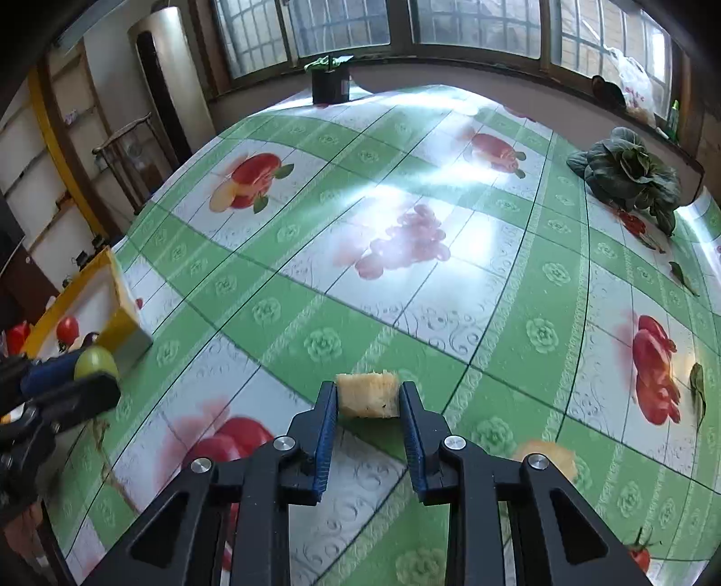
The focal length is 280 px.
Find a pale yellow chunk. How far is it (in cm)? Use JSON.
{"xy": [364, 395], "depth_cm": 11.0}
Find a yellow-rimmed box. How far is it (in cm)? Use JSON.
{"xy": [126, 332], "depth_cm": 14.5}
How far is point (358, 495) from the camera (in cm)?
10.5
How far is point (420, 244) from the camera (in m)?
0.189
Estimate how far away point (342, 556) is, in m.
0.088
